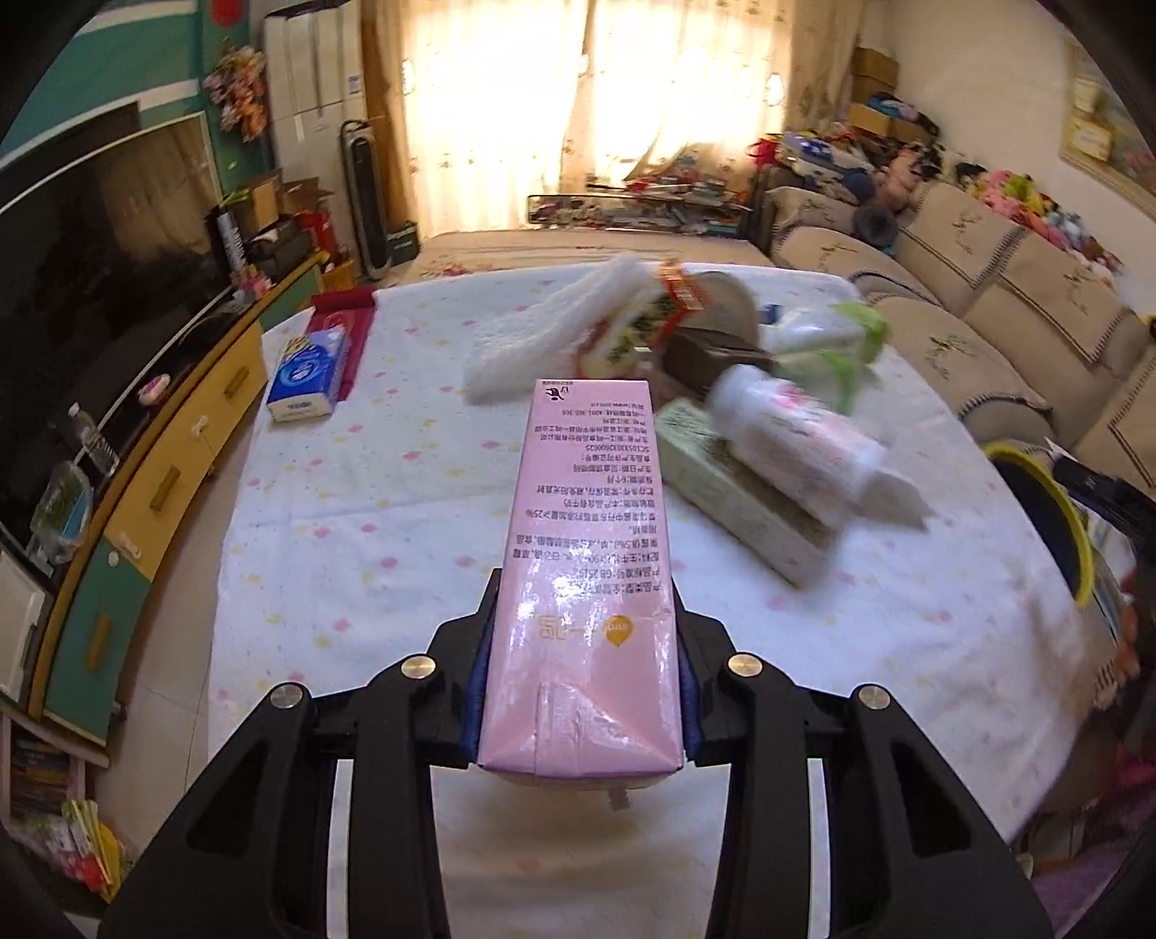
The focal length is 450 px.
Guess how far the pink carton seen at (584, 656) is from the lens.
0.079 meters
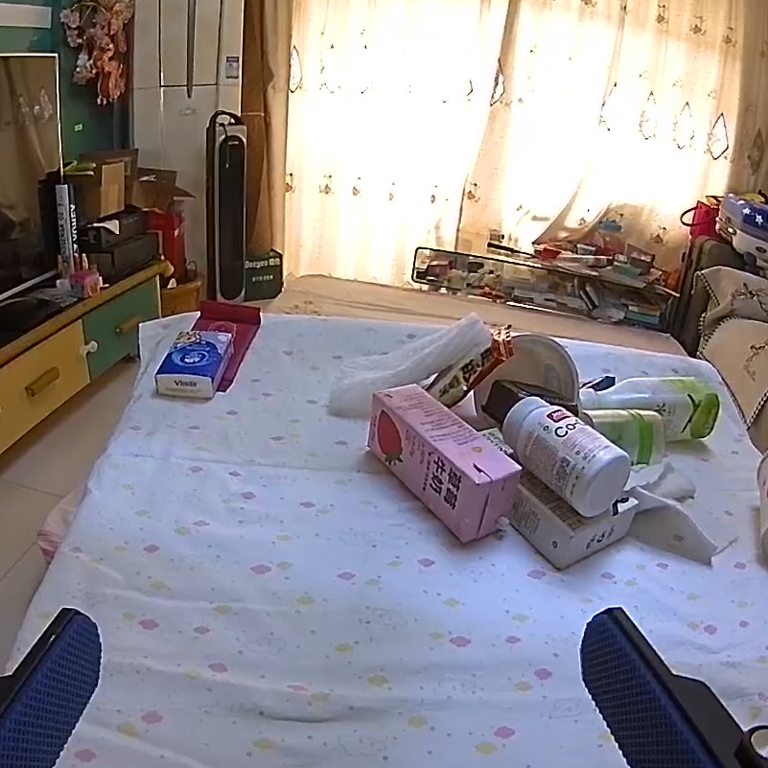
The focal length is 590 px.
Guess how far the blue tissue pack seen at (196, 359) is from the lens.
0.511 meters
